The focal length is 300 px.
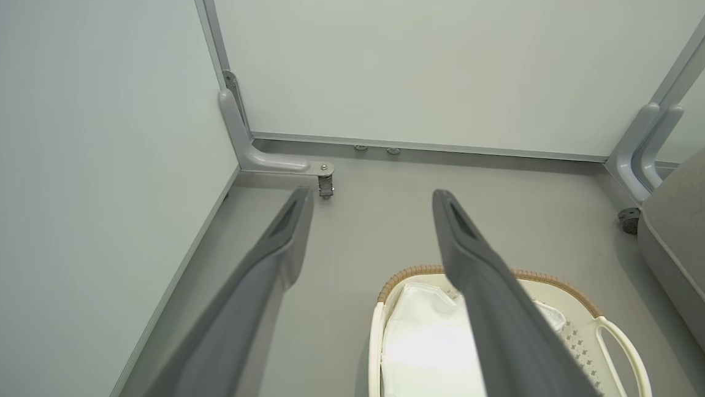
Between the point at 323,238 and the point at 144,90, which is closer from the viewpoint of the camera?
the point at 144,90

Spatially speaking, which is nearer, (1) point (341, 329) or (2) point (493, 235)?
(1) point (341, 329)

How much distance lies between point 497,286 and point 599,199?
0.90m

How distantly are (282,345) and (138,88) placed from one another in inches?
16.76

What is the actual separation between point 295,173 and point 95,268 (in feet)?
1.33

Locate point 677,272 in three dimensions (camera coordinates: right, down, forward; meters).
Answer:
(0.557, 0.129, 0.472)

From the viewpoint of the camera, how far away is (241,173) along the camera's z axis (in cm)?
78.3

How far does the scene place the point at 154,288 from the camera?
0.44m

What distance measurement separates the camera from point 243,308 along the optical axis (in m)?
0.07

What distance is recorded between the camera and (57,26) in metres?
0.26

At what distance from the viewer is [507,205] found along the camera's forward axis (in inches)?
28.27

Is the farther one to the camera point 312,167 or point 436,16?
point 312,167

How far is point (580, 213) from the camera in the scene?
70.1 cm

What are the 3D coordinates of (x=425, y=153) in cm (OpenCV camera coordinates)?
(21.5, -13.3, 85.8)

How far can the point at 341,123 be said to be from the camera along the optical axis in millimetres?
733

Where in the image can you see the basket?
[609, 340]

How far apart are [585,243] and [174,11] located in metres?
0.89

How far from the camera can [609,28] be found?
20.83 inches
